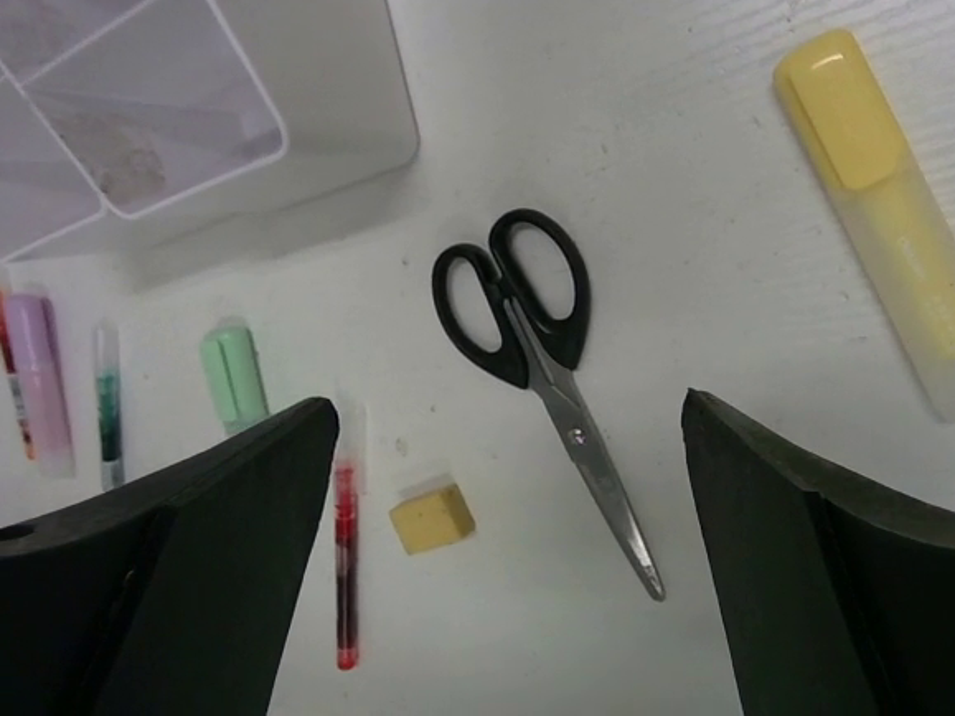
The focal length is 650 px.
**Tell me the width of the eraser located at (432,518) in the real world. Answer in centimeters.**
Approximately 2.3 cm.

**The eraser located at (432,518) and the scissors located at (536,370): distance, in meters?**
Best guess: 0.083 m.

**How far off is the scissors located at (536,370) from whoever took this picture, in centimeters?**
Around 25.1 cm.

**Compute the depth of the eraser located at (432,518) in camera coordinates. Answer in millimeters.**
Roughly 277 mm.

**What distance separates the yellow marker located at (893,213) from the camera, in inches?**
I'd say 7.2 in.

